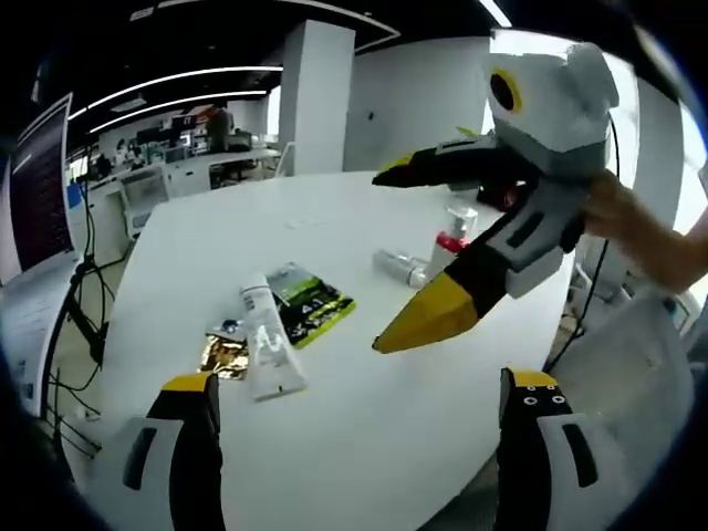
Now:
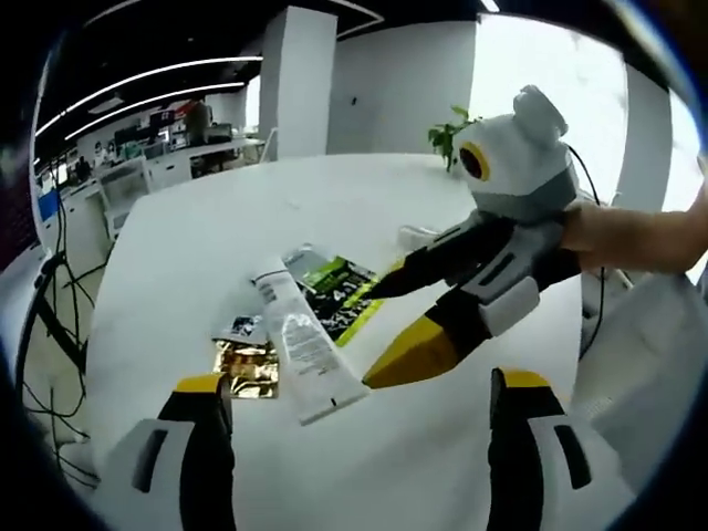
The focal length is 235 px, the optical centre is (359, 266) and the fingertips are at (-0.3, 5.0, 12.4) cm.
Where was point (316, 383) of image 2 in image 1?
[271, 373]
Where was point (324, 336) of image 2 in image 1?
[284, 340]
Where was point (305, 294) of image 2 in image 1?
[280, 306]
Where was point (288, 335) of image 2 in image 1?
[258, 336]
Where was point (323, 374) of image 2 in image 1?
[277, 367]
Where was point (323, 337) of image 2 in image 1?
[283, 341]
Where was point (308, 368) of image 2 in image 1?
[267, 361]
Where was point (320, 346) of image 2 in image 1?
[279, 347]
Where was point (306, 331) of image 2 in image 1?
[272, 334]
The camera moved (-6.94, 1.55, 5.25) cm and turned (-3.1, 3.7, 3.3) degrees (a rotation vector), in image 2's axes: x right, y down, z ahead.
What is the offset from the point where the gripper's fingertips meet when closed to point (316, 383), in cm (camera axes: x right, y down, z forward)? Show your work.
In image 1: (271, 373)
Lens distortion: too large to triangulate
Estimated depth ≈ 17.1 cm
Right of the camera ≈ -3.4 cm
Down from the camera ≈ 9.5 cm
From the fingertips = (right, down, depth) − fingertips = (-3.4, 9.5, 17.1) − (-0.3, 5.0, 12.4) = (-3.1, 4.5, 4.7) cm
If I closed now, would that point be between the fingertips? no
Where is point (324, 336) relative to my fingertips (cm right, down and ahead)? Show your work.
In image 1: (284, 340)
Lens distortion: too large to triangulate
Estimated depth ≈ 20.3 cm
Right of the camera ≈ -3.1 cm
Down from the camera ≈ 6.4 cm
From the fingertips = (right, down, depth) − fingertips = (-3.1, 6.4, 20.3) − (-0.3, 5.0, 12.4) = (-2.8, 1.4, 7.9) cm
If I closed now, would that point be between the fingertips? no
